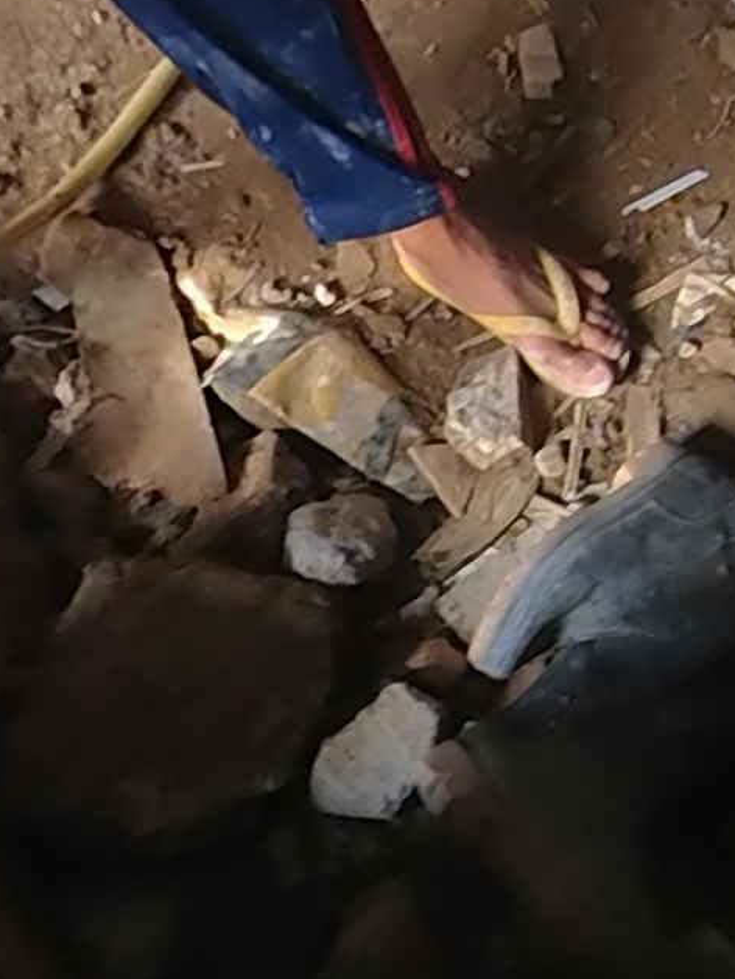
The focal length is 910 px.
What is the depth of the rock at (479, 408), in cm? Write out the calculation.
Endpoints: (480, 356), (486, 469)
Physical size ≈ 9.9 cm
Size in pixels = √((486 − 480)² + (469 − 356)²) = 113 px
Distance from the camera = focal length × physical size ÷ size in pixels = 910 × 9.9 ÷ 113 = 79.7 cm
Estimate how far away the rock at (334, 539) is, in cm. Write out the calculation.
Endpoints: (284, 539), (399, 539)
Physical size ≈ 9.4 cm
Size in pixels = 399 − 284 = 115 px
Distance from the camera = focal length × physical size ÷ size in pixels = 910 × 9.4 ÷ 115 = 74.4 cm
